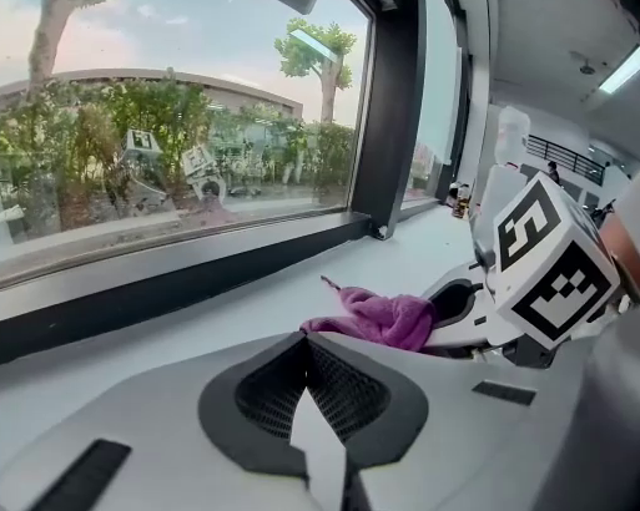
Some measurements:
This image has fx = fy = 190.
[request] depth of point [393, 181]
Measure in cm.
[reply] Its depth is about 42.1cm.
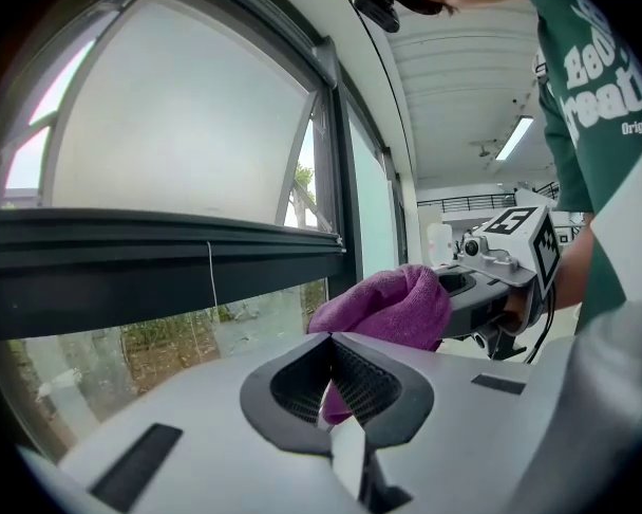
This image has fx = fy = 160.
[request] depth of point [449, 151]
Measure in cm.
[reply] Its depth is about 209.0cm.
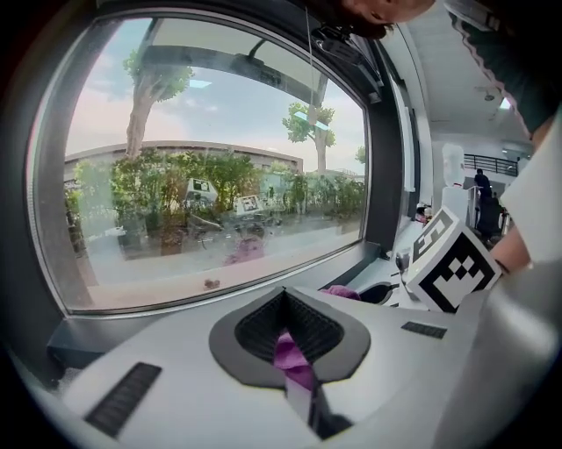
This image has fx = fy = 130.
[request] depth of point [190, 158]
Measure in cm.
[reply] Its depth is about 16.5cm.
